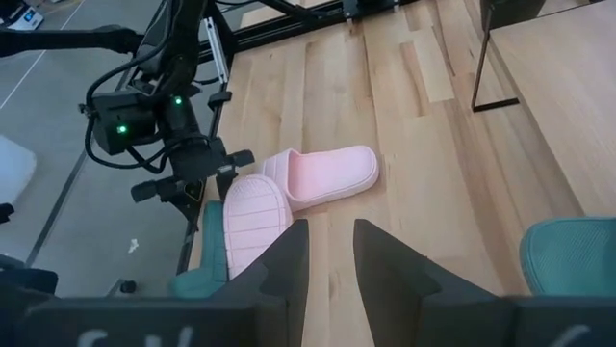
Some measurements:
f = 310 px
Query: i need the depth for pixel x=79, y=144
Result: about 98.8 in
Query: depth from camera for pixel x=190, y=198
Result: about 21.8 in
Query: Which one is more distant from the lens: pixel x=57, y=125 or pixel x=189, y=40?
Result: pixel x=57, y=125
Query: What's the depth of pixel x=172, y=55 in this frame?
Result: about 15.8 in
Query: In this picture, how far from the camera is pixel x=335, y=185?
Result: about 18.9 in
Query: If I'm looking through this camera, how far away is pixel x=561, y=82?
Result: about 12.4 in
